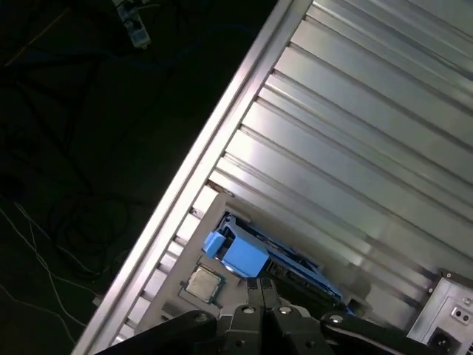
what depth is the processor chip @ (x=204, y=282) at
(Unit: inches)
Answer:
13.3 in.
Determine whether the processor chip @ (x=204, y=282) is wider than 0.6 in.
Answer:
Yes.
